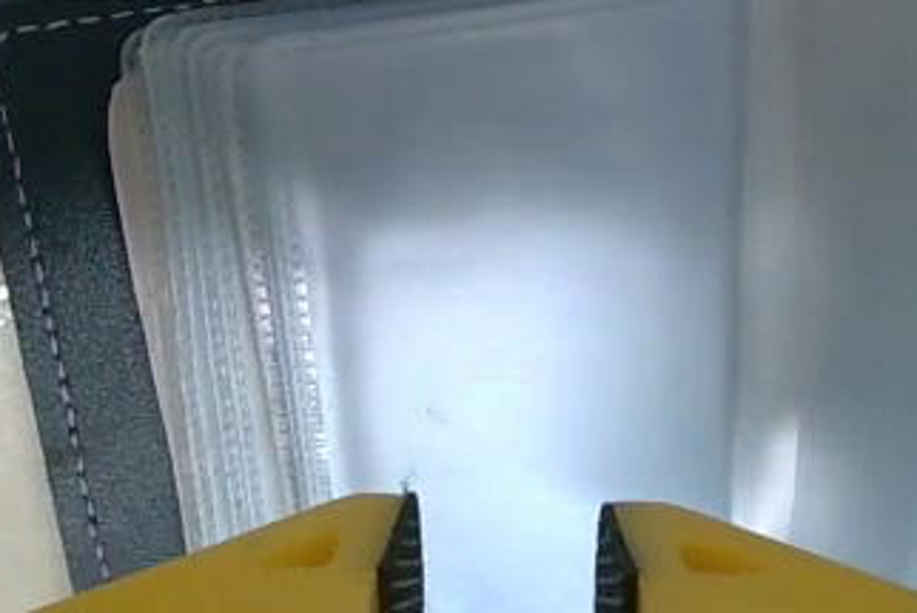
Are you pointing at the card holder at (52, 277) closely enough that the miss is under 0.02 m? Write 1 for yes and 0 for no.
0
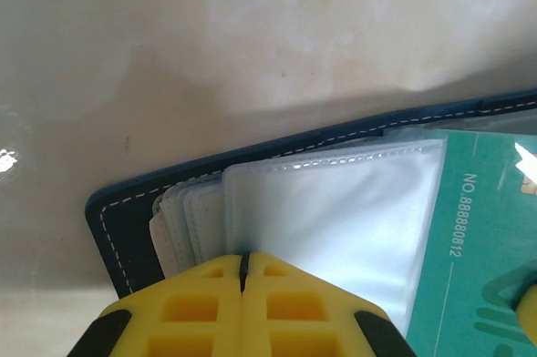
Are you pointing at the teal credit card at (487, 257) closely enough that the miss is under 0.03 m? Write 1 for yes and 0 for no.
0
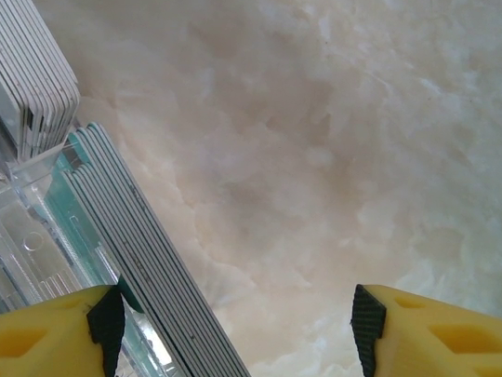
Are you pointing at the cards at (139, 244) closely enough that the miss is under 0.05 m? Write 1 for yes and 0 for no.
1
